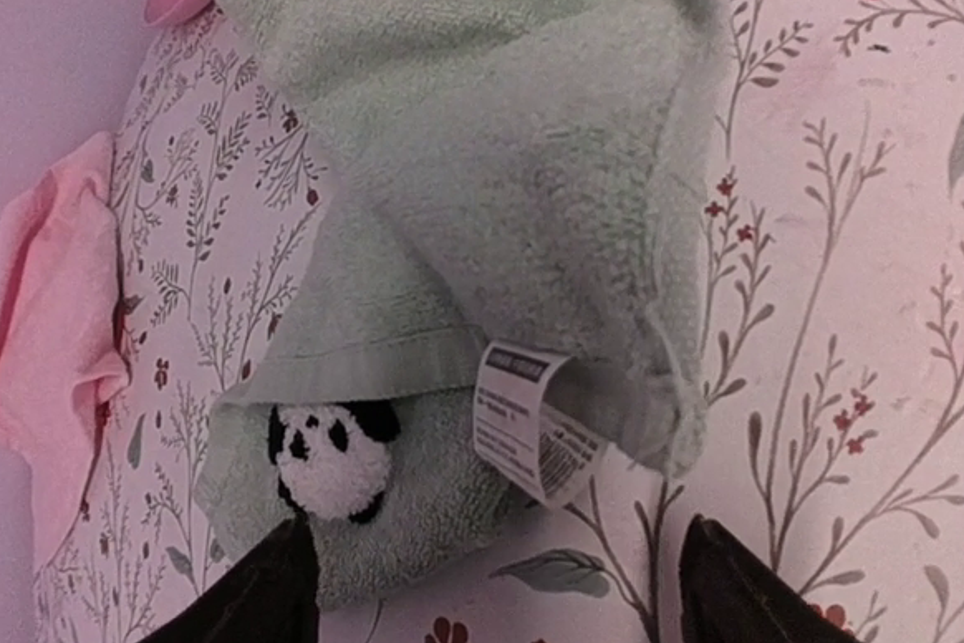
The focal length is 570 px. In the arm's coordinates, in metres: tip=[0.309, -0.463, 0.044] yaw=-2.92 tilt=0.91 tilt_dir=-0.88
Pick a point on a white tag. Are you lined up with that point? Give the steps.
White tag: pixel (537, 446)
Going straight down, the gripper lands at: (580, 527)
Gap right in the picture ≈ 0.009 m (measured in the arm's xy plane; from this camera angle, the point appears left of the landing spot)
Gap up in the picture ≈ 0.019 m
Picture right, in the arm's axes = (cos(yaw), sin(yaw)) = (cos(-2.92), sin(-2.92)) = (-0.976, -0.220)
Picture up, in the arm's axes = (-sin(yaw), cos(yaw)) = (0.220, -0.976)
Move = gap right × picture right + gap up × picture up = 0.009 × (-0.976, -0.220) + 0.019 × (0.220, -0.976) = (-0.005, -0.021) m
Goal = tip + move = (0.309, -0.463) + (-0.005, -0.021) = (0.304, -0.484) m
Length of the move = √((-0.005)² + (-0.021)²) = 0.022 m
Lined up (within 0.02 m)? 0.022 ≥ 0.02, so no
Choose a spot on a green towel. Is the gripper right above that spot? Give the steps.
Green towel: pixel (519, 164)
Going straight down, the gripper lands at: (580, 527)
Gap right in the picture ≈ 0.014 m (measured in the arm's xy plane; from this camera angle, the point appears left of the landing spot)
Gap up in the picture ≈ 0.066 m
Picture right, in the arm's axes = (cos(yaw), sin(yaw)) = (cos(-2.92), sin(-2.92)) = (-0.976, -0.220)
Picture up, in the arm's axes = (-sin(yaw), cos(yaw)) = (0.220, -0.976)
Move = gap right × picture right + gap up × picture up = 0.014 × (-0.976, -0.220) + 0.066 × (0.220, -0.976) = (0.001, -0.067) m
Goal = tip + move = (0.309, -0.463) + (0.001, -0.067) = (0.310, -0.530) m
Length of the move = √(0.001² + (-0.067)²) = 0.067 m
Lined up (within 0.02 m)? 0.067 ≥ 0.02, so no
